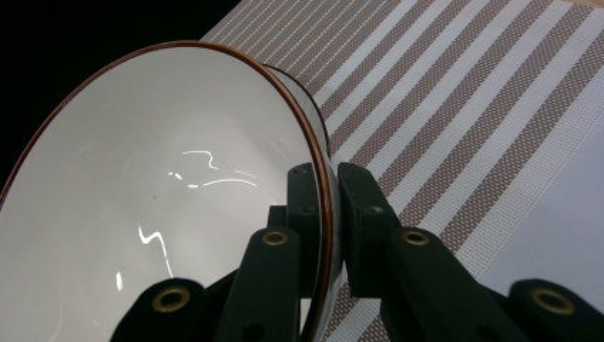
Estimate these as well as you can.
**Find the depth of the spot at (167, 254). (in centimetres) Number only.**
18.7

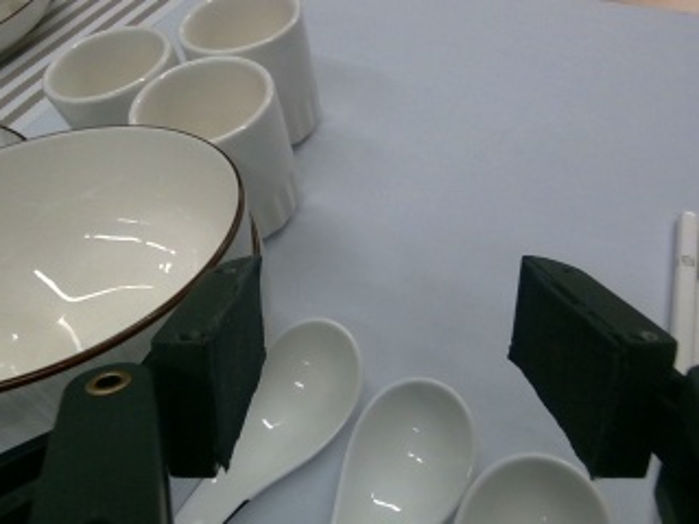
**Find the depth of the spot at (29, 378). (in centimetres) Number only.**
9.7

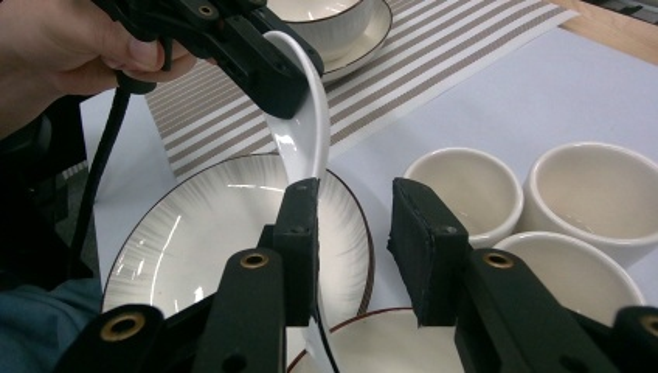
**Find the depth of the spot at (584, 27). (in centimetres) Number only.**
37.1

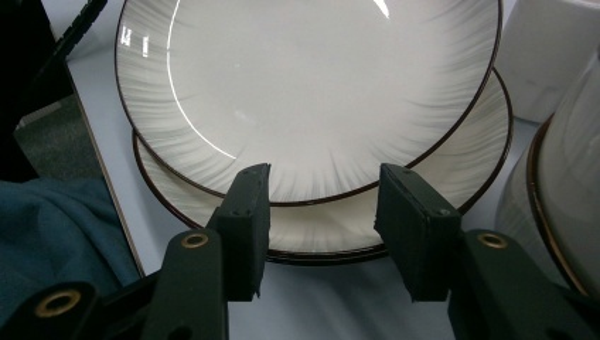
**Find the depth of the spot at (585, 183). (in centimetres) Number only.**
6.6

